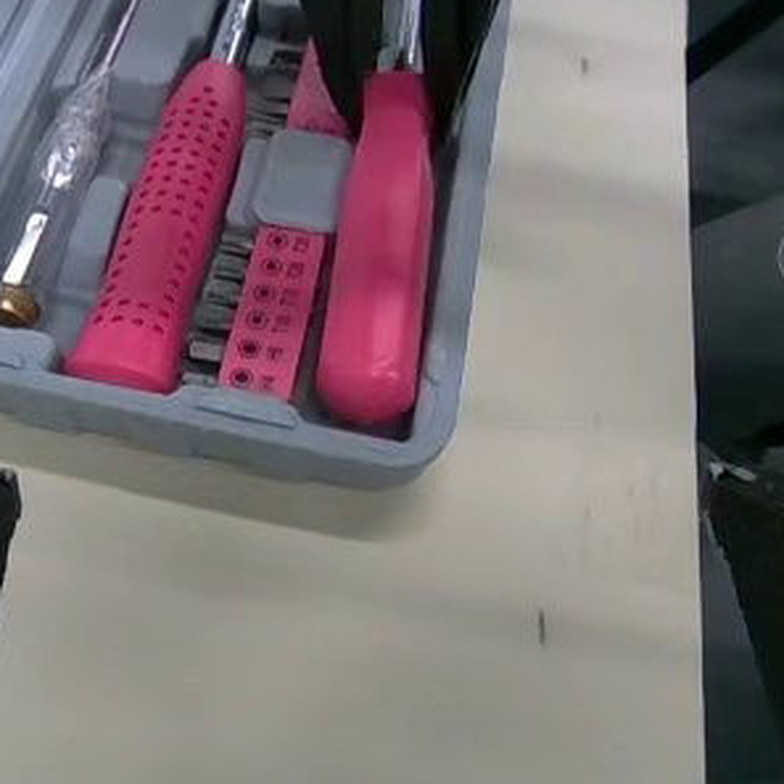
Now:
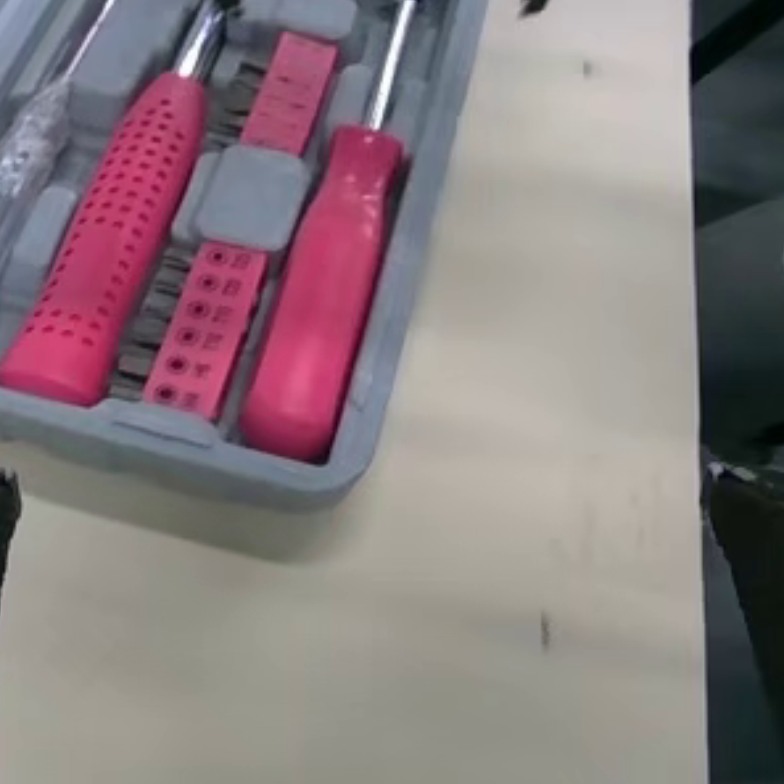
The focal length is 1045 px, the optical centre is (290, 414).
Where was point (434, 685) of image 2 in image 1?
[525, 652]
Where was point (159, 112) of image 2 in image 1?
[203, 99]
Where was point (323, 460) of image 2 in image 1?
[405, 436]
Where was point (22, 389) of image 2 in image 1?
[98, 379]
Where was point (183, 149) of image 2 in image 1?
[230, 136]
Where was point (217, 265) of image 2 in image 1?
[278, 248]
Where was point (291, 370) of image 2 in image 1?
[370, 345]
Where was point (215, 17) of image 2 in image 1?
[246, 3]
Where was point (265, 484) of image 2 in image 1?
[350, 462]
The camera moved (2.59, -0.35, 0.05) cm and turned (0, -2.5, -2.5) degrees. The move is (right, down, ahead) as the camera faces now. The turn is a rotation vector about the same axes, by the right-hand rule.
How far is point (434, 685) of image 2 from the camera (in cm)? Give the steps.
Same point in image 1: (525, 652)
Lens distortion: small
Without the rotation = (525, 652) rotated by (0, 2.5, 2.5) degrees = (563, 666)
Disparity in x = 563 - 434 = 129 px
Pixels from centre = 563 - 290 = 273 px
Depth = (focal length * move right - pixels from centre * move ahead) / disparity = (1045 * 2.59 - 273 * 0.05) / 129 = (2706.55 - 13.65) / 129 = 2692.9 / 129 = 20.9 cm
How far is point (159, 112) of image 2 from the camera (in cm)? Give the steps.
Same point in image 1: (203, 99)
Lens distortion: small
Without the rotation = (203, 99) rotated by (0, 2.5, 2.5) degrees = (263, 97)
Disparity in x = 263 - 159 = 104 px
Pixels from centre = 263 - 290 = -27 px
Depth = (focal length * move right - pixels from centre * move ahead) / disparity = (1045 * 2.59 - (-27) * 0.05) / 104 = (2706.55 - (-1.35)) / 104 = 2707.9 / 104 = 26.0 cm
